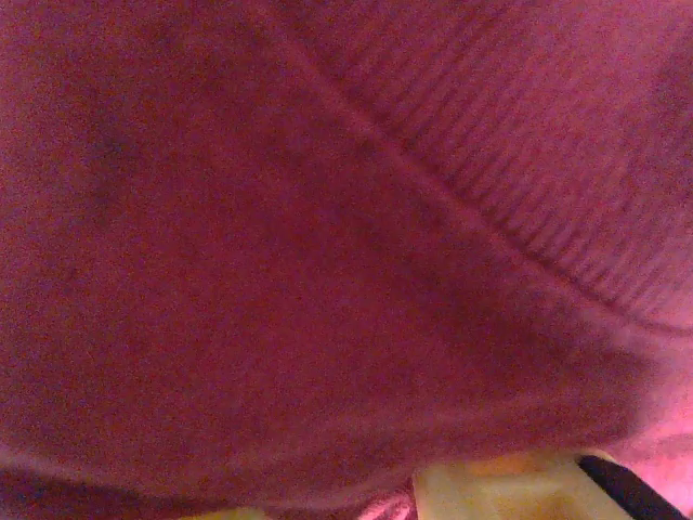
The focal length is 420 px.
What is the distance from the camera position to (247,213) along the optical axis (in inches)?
2.46

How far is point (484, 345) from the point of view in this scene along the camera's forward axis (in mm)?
72

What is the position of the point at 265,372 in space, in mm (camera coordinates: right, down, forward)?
(-13, 17, 66)

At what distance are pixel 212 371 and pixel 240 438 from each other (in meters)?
0.013

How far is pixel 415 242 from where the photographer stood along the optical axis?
0.217 feet

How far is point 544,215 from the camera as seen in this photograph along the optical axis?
0.220 ft

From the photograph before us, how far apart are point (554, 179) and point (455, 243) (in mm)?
18

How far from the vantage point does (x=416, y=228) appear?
66mm

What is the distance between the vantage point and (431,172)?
6.4 cm

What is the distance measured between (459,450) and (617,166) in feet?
0.169

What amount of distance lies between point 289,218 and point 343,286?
0.044ft

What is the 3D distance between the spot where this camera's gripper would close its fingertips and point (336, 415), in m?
0.027

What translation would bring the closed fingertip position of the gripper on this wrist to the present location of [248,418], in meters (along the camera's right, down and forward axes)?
(-0.018, -0.009, -0.026)

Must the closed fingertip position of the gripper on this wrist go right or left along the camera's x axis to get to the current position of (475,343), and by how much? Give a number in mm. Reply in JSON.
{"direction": "right", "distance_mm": 20}

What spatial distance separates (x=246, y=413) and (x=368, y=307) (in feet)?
0.085

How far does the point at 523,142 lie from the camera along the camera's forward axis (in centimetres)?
6.5

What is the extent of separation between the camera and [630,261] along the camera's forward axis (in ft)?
0.224

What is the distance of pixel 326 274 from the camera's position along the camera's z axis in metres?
0.065

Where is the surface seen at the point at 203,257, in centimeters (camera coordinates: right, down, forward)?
(-2.2, -0.1, 6.3)

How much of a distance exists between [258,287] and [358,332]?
0.017 meters

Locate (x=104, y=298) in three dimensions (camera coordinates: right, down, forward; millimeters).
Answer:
(-36, 6, 62)
